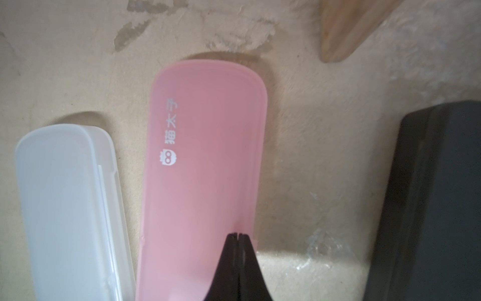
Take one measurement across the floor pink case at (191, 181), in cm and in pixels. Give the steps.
True size ≈ 8.0 cm
Edges: (144, 178), (257, 186)
Size in pixels = √((257 - 144)² + (186 - 178)²) = 113 px
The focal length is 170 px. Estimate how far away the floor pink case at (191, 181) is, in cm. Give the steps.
Depth = focal length · true size / size in pixels = 170 · 8.0 / 113 = 12.0 cm
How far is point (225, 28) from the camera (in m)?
0.12
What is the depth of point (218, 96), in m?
0.11
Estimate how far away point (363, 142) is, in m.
0.10
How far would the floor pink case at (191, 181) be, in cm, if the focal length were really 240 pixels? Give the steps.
Depth = focal length · true size / size in pixels = 240 · 8.0 / 113 = 17.0 cm
